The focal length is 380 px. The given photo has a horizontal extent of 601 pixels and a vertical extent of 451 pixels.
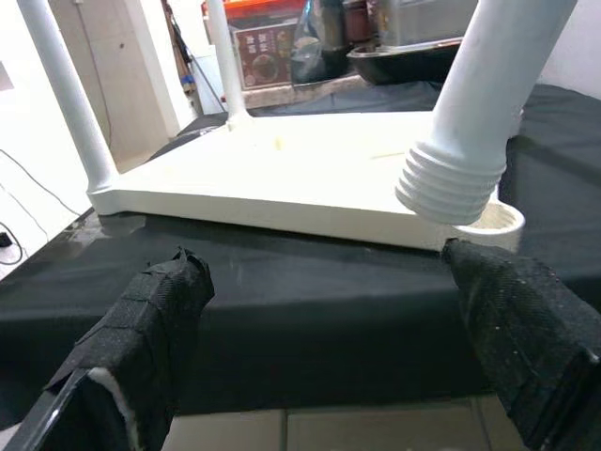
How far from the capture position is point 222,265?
12.62 inches

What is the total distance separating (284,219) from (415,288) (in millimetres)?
142

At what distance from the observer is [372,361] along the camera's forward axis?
0.251 meters

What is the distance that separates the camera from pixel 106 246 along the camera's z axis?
0.385 m

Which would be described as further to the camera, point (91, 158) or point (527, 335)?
point (91, 158)

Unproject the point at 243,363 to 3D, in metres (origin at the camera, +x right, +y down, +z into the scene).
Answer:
(-0.040, 0.095, 0.263)

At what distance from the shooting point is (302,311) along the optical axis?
258 mm

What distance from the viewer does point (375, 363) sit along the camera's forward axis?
25.1 centimetres

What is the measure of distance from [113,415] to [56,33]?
446 mm

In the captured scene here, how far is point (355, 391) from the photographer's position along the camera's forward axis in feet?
0.851

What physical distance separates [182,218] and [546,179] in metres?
0.371

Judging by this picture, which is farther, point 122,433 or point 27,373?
point 27,373

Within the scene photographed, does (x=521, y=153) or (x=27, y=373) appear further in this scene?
(x=521, y=153)

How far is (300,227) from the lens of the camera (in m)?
0.349

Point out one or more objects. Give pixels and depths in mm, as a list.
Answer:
- socket (497, 217): 281 mm

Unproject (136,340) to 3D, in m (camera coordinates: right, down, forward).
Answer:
(-0.028, 0.020, 0.065)

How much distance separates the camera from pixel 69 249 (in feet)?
1.289

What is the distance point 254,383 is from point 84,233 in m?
0.276
